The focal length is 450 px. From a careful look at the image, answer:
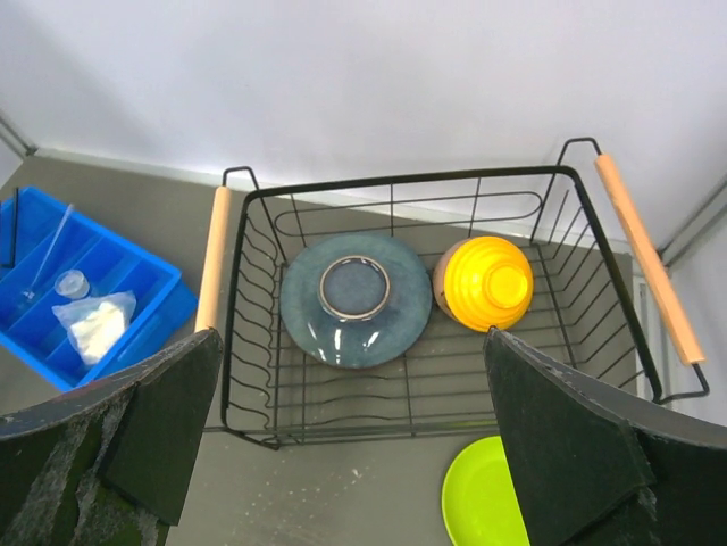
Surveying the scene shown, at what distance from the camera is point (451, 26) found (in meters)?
0.483

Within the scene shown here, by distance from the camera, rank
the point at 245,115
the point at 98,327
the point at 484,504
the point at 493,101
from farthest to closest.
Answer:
the point at 245,115 > the point at 98,327 > the point at 493,101 > the point at 484,504

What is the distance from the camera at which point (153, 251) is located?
72.9 centimetres

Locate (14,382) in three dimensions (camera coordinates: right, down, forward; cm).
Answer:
(-49.7, 15.1, 62.6)

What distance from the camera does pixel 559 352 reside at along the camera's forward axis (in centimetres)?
59.0

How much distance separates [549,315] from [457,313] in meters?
0.143

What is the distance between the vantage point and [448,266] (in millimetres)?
580

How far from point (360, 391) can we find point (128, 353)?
1.003ft

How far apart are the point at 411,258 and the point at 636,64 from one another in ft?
1.112

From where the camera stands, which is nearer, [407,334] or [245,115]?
[407,334]

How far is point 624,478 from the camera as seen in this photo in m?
0.071

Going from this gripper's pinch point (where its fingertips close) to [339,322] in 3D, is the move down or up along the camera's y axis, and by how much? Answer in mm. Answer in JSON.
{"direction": "down", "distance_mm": 39}

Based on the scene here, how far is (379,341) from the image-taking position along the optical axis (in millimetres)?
573

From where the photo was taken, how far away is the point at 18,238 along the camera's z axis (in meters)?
0.709

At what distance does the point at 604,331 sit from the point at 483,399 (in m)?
0.200

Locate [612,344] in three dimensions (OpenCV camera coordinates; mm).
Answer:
(336, 91, 595)

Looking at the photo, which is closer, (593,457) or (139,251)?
(593,457)

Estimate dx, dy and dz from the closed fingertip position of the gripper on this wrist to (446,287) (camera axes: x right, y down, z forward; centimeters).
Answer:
(11.2, -0.7, 42.7)

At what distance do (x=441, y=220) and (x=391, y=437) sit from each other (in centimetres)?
34.2

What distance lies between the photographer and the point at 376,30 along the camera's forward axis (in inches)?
19.99

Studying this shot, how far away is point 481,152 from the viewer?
2.039 ft

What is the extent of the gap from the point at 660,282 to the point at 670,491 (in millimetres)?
437

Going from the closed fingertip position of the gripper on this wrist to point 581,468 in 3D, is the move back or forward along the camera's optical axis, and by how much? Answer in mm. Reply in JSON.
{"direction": "back", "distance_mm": 64}

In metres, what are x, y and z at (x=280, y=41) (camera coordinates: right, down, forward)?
(-0.104, -0.294, 0.553)

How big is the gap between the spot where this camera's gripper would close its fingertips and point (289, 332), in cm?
45.8

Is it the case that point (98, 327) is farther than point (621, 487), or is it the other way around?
point (98, 327)

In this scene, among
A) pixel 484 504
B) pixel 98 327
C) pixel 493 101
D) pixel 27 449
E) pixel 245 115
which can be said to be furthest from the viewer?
pixel 245 115
